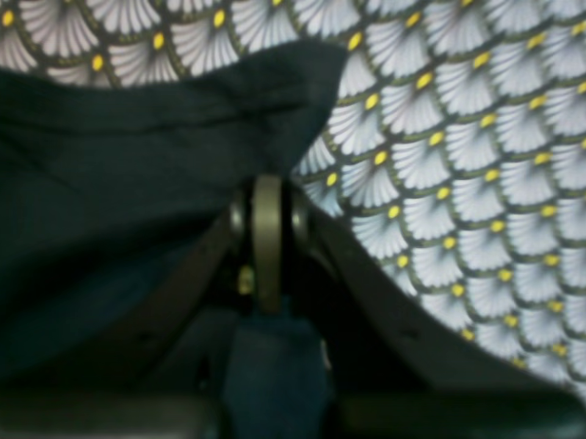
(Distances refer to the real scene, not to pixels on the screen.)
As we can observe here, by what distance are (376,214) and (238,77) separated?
0.09m

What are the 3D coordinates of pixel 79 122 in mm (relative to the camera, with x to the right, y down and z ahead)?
(-87, -40, 132)

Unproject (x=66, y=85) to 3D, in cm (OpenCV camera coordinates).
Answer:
(-9.2, -5.5, 13.2)

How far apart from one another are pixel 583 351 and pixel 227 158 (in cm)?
24.0

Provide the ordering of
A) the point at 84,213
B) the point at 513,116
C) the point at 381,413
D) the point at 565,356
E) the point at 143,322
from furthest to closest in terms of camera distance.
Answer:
the point at 565,356, the point at 513,116, the point at 84,213, the point at 143,322, the point at 381,413

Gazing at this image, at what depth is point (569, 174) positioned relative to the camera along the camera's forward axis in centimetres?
18.0

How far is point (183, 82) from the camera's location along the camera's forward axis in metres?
0.14

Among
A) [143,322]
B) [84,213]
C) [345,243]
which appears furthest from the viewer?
[84,213]

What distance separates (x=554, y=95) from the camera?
0.17 metres

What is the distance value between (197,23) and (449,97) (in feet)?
0.39

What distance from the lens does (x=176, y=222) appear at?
14.0cm

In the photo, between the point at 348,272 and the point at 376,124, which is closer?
the point at 348,272

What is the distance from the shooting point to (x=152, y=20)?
13.4 cm

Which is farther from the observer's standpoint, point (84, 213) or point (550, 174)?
point (550, 174)

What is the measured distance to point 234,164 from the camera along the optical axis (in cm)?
14.3

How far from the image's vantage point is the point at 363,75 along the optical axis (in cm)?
15.2

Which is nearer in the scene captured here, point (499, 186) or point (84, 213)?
point (84, 213)

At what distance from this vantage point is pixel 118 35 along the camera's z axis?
0.13m

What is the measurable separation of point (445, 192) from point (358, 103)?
0.209 ft

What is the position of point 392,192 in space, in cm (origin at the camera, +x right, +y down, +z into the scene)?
(4.9, -1.3, 16.7)

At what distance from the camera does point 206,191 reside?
0.14 meters

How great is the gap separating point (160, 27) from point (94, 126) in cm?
4.9

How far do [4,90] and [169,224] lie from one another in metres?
0.08
